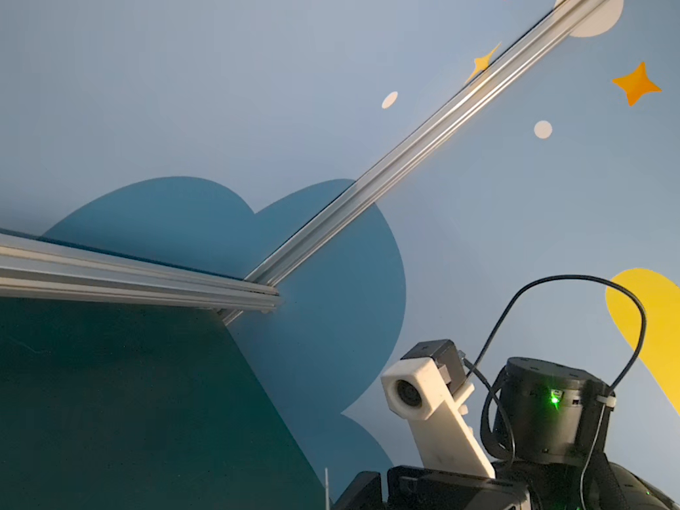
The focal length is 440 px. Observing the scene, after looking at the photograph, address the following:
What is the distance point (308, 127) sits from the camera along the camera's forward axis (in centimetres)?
51.8

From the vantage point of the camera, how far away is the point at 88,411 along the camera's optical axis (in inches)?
14.87

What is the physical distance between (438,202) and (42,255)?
0.576 m

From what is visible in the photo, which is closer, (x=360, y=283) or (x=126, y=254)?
(x=126, y=254)

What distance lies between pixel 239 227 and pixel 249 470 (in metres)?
0.299

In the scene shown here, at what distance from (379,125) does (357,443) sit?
47.5 cm

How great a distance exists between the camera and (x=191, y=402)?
1.695 ft

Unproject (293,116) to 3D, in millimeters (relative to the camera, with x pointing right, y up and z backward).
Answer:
(-51, 131, -483)

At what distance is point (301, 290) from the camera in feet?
2.554

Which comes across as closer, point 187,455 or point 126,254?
point 187,455

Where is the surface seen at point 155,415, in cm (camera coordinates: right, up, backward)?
(-19.8, -16.1, -44.7)

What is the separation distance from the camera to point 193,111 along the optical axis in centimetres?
38.1

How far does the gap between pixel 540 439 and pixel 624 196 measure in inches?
20.52

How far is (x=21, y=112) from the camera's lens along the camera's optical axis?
28.3cm

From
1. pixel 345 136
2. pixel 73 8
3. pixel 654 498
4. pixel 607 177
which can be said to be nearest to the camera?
pixel 73 8

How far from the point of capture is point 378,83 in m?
0.544

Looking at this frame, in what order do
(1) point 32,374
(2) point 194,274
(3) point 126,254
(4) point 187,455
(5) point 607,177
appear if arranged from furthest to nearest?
1. (5) point 607,177
2. (2) point 194,274
3. (3) point 126,254
4. (4) point 187,455
5. (1) point 32,374

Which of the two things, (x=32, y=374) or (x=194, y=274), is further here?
(x=194, y=274)

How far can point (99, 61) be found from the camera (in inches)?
11.53

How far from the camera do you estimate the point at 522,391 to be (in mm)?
312

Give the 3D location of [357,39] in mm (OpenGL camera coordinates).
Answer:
(15, 187, -452)

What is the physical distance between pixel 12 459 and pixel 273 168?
37.3 centimetres

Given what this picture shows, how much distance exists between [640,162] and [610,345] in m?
0.256
